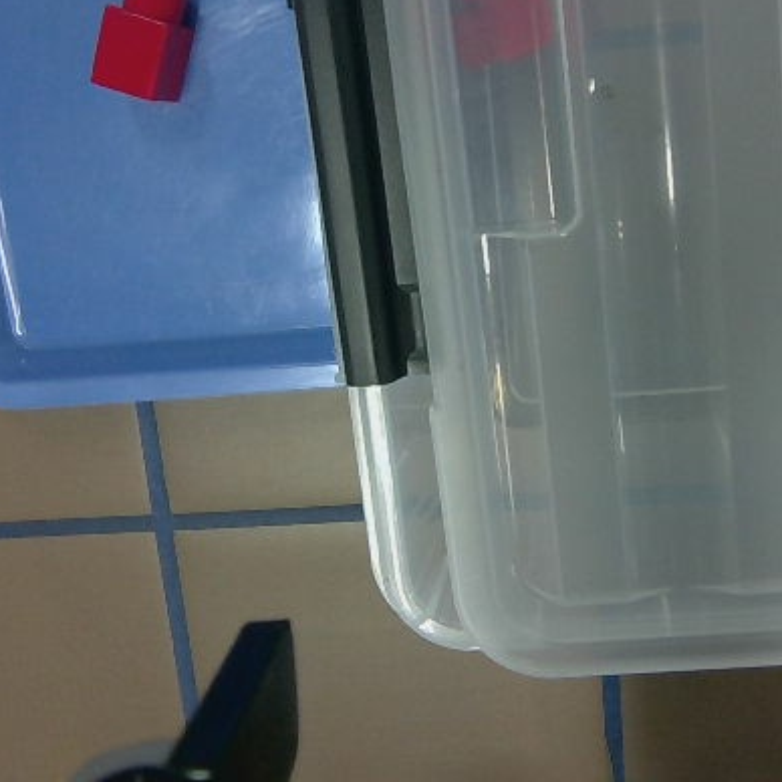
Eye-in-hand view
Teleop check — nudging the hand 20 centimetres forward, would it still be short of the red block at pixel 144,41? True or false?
true
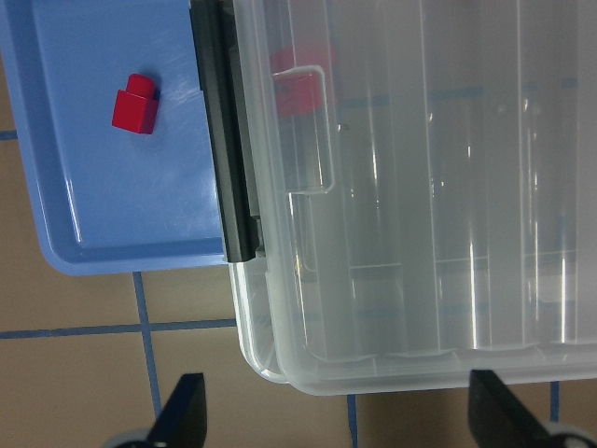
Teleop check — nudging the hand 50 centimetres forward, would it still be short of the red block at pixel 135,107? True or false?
false
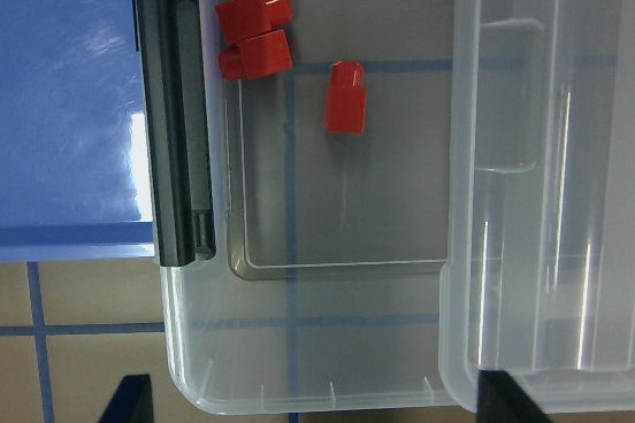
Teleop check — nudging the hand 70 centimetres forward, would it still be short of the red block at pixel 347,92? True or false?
false
